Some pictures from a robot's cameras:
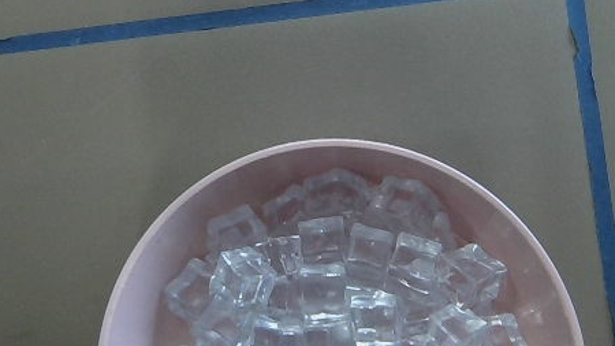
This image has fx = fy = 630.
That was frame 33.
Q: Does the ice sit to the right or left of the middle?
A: Left
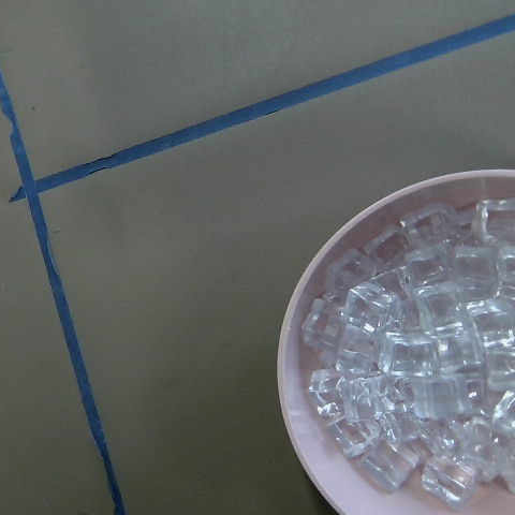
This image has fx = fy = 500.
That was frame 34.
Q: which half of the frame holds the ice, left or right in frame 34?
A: Right
